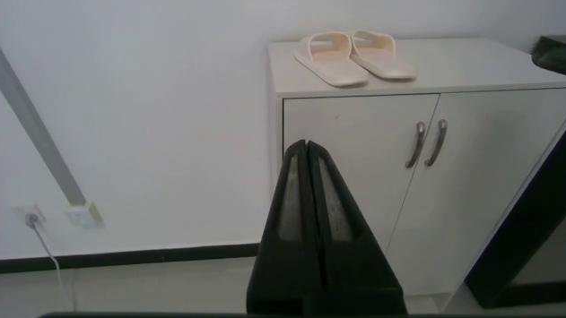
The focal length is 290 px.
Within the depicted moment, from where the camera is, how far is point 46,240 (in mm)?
757

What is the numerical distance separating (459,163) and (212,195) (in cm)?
54.1

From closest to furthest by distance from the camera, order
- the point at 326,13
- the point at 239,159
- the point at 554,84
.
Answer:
the point at 554,84
the point at 326,13
the point at 239,159

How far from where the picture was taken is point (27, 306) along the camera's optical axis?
750mm

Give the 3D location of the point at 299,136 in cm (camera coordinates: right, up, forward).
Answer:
(2.0, 3.0, 38.6)

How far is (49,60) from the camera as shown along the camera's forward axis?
0.522 m

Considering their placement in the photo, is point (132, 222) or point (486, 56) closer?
point (486, 56)

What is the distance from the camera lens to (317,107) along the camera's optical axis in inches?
14.44

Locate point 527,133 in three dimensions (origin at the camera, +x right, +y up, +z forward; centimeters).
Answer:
(37.3, 3.8, 44.0)

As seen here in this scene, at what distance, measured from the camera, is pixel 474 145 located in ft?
1.442

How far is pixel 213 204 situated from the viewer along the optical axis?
750mm

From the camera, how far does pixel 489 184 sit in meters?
0.490

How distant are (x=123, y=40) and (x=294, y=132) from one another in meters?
0.376

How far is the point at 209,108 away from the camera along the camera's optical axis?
0.606m

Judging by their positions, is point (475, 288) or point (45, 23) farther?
point (475, 288)

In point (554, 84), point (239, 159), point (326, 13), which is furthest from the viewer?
point (239, 159)

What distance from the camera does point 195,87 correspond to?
580 mm

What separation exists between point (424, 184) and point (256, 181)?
388mm

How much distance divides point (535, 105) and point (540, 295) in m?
0.655

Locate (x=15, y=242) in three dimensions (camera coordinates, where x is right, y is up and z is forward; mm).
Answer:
(-701, -219, 748)

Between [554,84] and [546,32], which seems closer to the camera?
[554,84]

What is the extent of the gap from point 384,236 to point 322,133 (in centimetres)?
27.9

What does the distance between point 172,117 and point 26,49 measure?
26.6 cm
